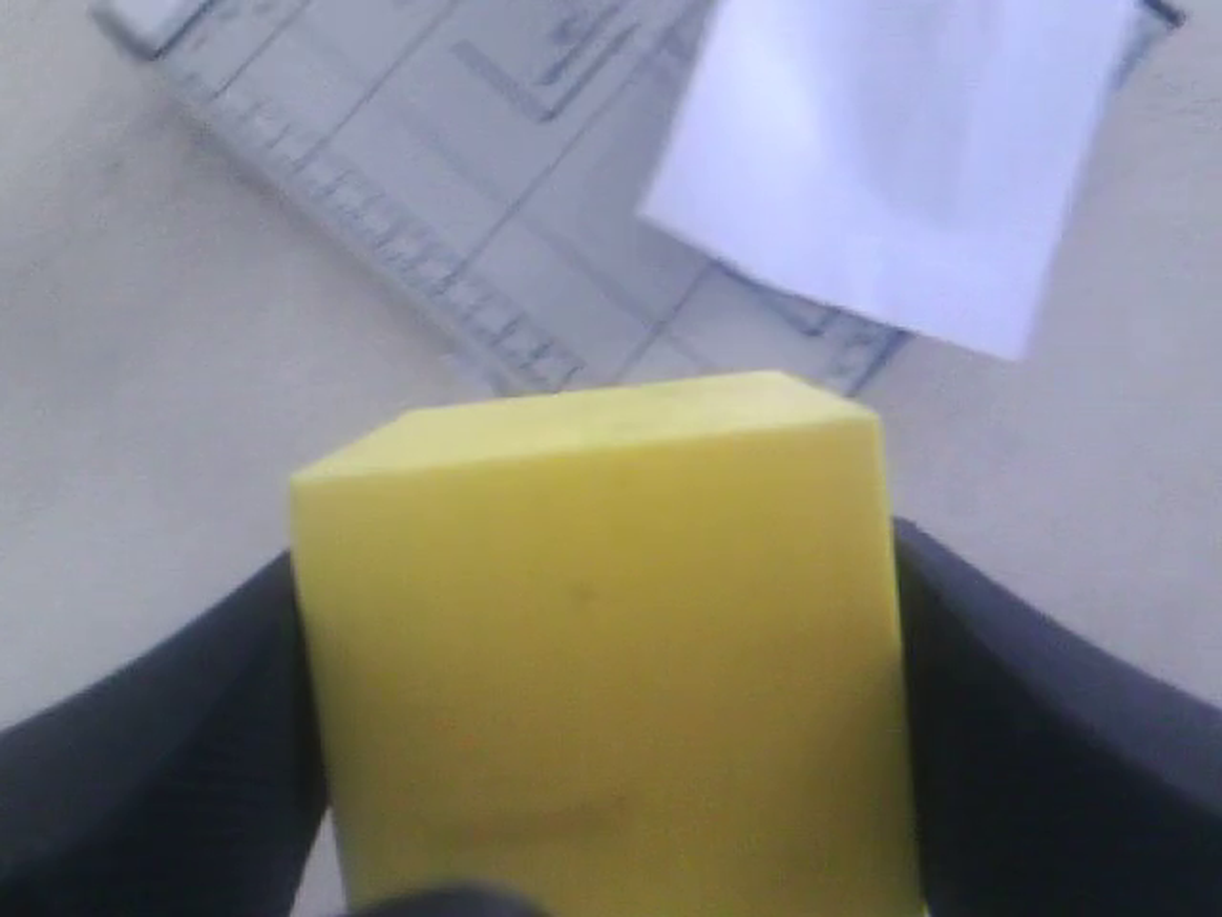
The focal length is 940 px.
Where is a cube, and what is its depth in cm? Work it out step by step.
Location: (602, 612)
Edges: (315, 689), (899, 639)
Size in the image = sqrt((899 - 315)^2 + (689 - 639)^2) = 586 px
Actual size: about 6.3 cm
Distance from the camera = focal length * actual size / size in the image = 940 * 6.3 / 586 = 10.1 cm
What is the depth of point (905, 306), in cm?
23.6
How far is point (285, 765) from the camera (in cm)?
9.8
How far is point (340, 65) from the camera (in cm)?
25.1
